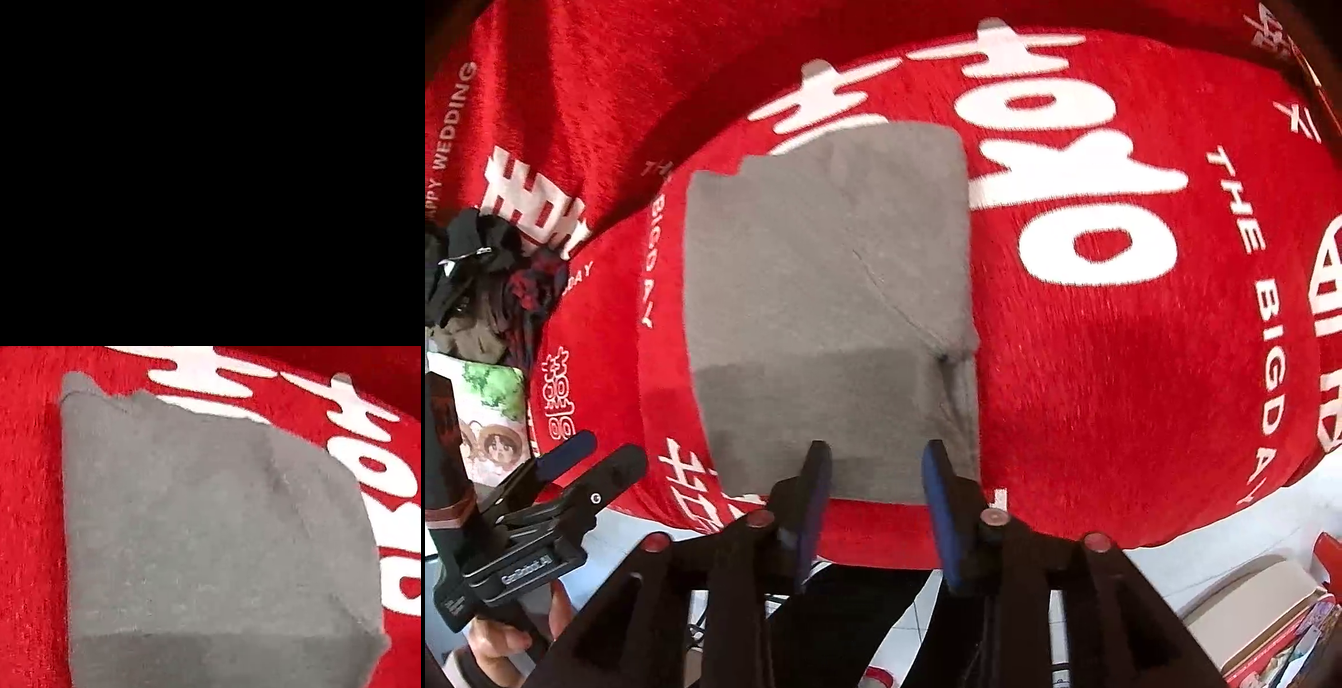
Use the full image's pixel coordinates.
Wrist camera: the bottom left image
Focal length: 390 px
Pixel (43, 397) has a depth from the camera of 12.3 inches.
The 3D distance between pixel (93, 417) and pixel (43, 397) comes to 3.6 inches.
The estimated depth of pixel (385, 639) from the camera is 10.2 inches.
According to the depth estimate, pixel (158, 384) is 14.1 inches from the camera.
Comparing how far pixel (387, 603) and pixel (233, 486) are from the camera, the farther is pixel (387, 603).
